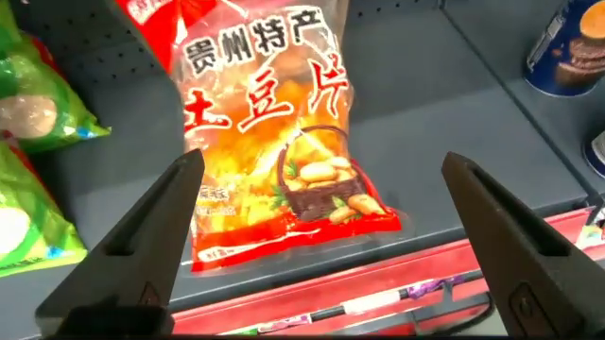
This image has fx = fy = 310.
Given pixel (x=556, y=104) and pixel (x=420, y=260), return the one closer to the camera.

Pixel (x=420, y=260).

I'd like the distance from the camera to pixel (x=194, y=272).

10.8 inches.

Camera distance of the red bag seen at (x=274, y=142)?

9.6 inches.

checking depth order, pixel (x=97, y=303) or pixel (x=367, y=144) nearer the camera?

Pixel (x=97, y=303).

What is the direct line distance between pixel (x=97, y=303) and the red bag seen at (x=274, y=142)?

7.3 inches.

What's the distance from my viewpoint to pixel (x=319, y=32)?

9.5 inches.

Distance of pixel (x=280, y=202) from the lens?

9.7 inches.

